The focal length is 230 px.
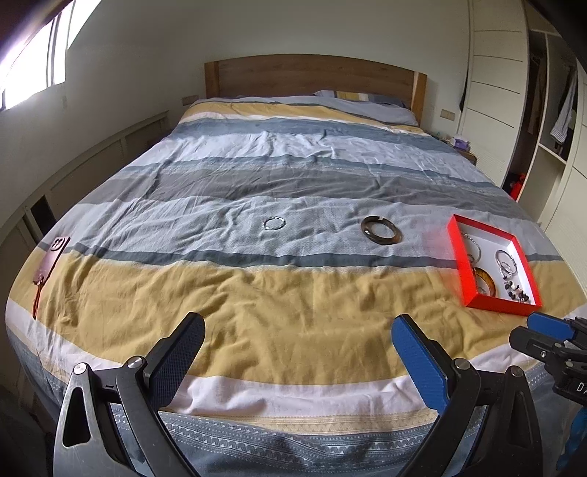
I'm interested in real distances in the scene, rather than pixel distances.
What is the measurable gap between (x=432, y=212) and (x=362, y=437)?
484 millimetres

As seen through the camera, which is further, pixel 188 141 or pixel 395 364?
pixel 188 141

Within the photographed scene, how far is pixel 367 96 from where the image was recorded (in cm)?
142.8

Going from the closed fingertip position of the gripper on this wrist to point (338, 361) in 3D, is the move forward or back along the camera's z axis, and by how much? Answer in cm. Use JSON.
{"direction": "forward", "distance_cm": 8.5}

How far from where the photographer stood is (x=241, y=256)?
0.34 metres

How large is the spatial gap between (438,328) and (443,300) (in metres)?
0.06

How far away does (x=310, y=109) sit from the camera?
124.8cm

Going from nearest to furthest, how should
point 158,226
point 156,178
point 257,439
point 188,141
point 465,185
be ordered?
point 257,439
point 158,226
point 156,178
point 465,185
point 188,141

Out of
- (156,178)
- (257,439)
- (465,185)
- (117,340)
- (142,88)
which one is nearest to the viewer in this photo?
(257,439)

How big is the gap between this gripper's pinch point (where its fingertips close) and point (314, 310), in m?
0.15

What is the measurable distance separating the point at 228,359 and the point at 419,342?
208 mm

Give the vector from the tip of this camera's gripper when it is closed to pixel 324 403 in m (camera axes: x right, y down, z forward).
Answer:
(0.025, 0.117, 0.056)

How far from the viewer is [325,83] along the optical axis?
1.43 metres

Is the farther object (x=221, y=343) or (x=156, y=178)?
(x=156, y=178)

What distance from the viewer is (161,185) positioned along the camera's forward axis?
0.52 meters

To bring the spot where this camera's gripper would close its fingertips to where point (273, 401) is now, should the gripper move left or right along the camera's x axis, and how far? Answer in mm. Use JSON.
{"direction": "left", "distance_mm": 25}

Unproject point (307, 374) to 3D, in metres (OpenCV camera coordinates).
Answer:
(0.009, 0.129, 0.211)

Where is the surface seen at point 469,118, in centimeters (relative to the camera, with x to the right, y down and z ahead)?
(159.6, -123.4, 138.6)

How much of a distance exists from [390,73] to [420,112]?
1.418ft

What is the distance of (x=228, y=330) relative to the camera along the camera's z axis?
24.9cm

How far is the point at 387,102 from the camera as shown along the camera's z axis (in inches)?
55.50

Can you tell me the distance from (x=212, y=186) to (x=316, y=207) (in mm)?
261

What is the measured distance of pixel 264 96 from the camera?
1514mm

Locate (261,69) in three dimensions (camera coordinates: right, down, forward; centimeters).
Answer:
(-29.8, -144.2, 136.4)

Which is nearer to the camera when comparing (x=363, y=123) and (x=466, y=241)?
(x=466, y=241)

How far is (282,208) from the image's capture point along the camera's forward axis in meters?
0.44

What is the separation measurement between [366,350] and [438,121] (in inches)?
89.99
